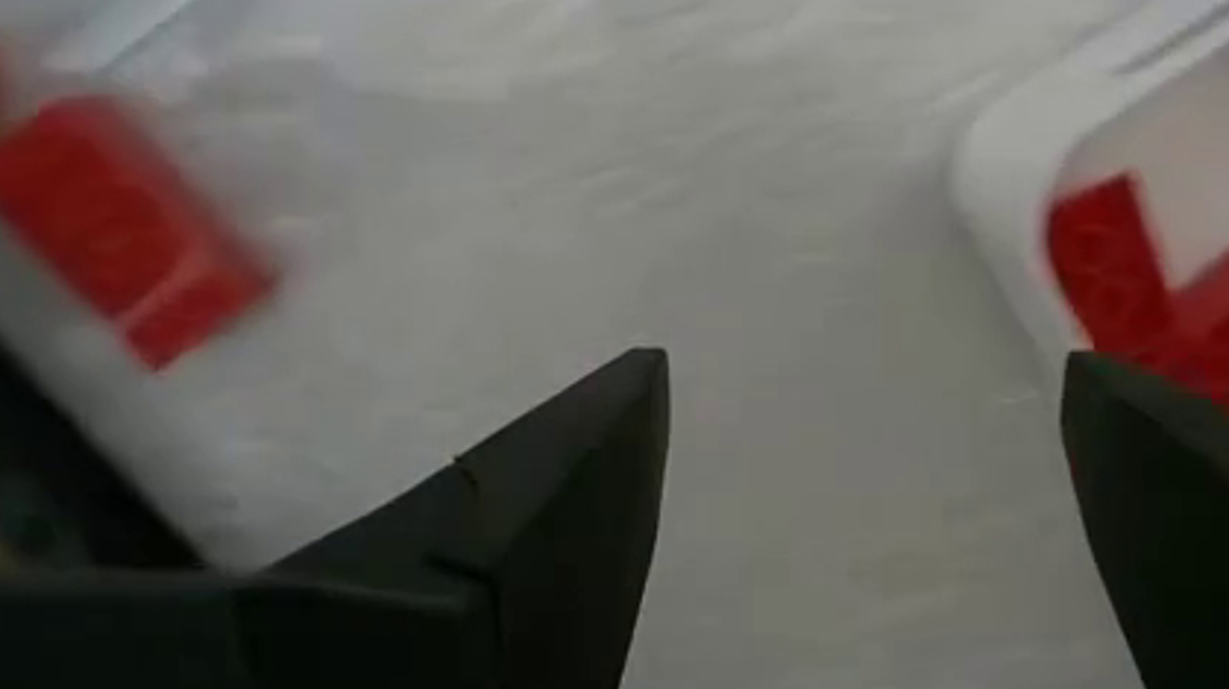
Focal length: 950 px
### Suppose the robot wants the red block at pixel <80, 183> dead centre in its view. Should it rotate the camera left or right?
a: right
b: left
b

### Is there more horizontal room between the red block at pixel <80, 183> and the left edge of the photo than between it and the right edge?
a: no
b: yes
a

